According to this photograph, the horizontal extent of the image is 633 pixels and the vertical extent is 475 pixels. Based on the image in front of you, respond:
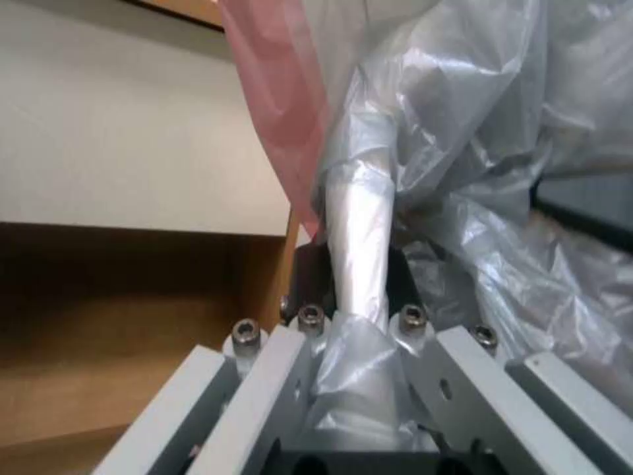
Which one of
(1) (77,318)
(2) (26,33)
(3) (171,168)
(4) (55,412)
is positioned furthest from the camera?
(1) (77,318)

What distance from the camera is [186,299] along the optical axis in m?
0.596

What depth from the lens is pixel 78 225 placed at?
0.869ft

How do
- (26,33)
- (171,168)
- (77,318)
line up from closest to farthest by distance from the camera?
(26,33) < (171,168) < (77,318)

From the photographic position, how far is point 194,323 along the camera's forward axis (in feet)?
1.834

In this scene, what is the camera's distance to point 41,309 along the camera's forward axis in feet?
1.624

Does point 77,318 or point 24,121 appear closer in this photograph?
point 24,121

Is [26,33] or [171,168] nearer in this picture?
[26,33]

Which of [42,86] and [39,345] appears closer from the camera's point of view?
[42,86]

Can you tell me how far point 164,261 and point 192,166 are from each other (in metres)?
0.409

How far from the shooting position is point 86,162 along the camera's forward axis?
25.0cm

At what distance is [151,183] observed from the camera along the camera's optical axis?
274 millimetres

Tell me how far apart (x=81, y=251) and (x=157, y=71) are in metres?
0.481

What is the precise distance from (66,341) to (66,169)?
0.319 metres

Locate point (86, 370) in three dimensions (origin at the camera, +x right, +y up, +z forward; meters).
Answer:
(-0.320, -0.138, 0.443)

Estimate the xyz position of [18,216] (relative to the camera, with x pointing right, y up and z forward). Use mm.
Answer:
(-232, 13, 248)

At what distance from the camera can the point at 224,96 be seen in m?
0.272

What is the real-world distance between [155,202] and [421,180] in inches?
9.37

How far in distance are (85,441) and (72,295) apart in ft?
0.745

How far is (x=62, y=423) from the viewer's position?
37.9 cm

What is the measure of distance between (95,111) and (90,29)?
43mm

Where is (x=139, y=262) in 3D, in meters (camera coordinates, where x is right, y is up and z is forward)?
(-0.340, -0.035, 0.615)

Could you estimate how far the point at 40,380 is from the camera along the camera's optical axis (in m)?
0.412
